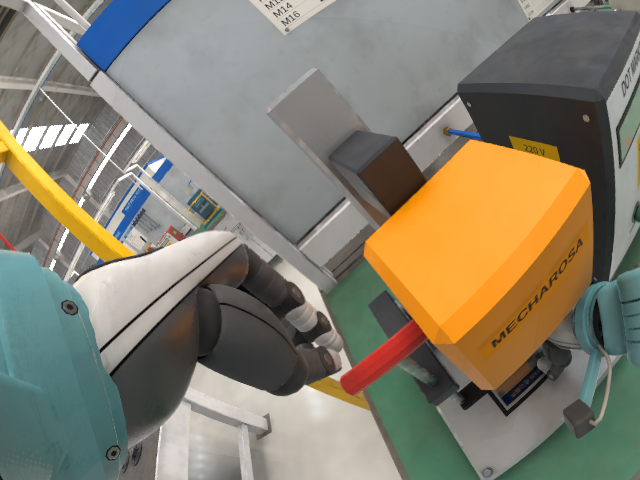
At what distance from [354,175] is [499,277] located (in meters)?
0.123

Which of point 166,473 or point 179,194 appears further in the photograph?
point 179,194

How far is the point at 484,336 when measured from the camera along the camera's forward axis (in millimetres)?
120

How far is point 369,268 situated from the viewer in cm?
68.5

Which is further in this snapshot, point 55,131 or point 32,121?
point 55,131

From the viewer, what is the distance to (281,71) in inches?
19.83

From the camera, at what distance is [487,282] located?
0.372ft

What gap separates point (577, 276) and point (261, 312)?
0.195 meters

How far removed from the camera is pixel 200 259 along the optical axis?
0.091 metres

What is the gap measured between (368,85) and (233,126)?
0.304 m

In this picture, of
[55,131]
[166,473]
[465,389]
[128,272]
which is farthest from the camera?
[55,131]

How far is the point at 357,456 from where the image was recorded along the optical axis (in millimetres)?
1116

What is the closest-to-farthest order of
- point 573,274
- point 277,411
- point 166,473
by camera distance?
point 573,274
point 166,473
point 277,411

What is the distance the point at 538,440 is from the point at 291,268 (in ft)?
8.873

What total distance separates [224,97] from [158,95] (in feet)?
0.466

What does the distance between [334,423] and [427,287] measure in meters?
1.566

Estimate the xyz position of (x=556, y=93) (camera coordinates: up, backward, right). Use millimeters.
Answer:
(126, -160, 203)

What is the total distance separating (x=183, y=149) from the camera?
508 millimetres

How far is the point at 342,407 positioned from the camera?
1.392m

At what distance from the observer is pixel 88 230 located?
0.516 meters

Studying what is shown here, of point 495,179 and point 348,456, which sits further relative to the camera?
point 348,456

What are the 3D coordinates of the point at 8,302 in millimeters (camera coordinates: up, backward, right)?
(-10, -25, -51)

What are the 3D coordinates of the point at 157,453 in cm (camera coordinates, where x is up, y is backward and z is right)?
(-92.9, -84.2, -70.7)
